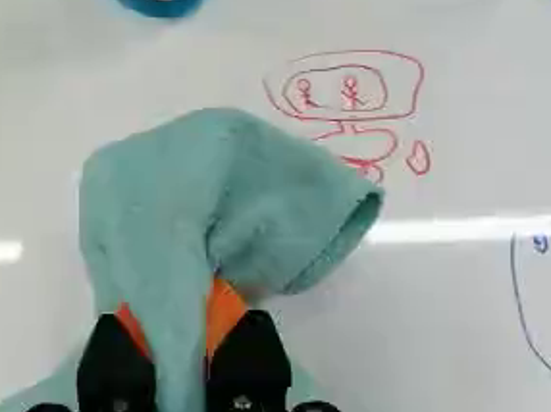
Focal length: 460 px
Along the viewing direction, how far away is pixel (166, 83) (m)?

0.353 m.

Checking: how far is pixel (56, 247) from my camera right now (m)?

0.282 m.

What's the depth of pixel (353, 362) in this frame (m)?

0.269 m.

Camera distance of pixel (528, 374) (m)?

0.276 m.

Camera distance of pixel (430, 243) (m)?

0.308 m.

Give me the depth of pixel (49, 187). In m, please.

0.303 m.

